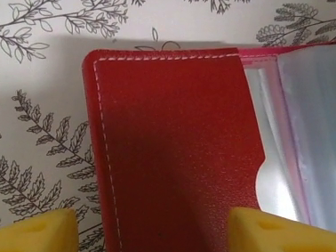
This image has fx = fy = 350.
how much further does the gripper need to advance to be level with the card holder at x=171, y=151 1.8 cm
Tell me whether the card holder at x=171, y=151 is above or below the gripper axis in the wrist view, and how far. up 1.1 cm
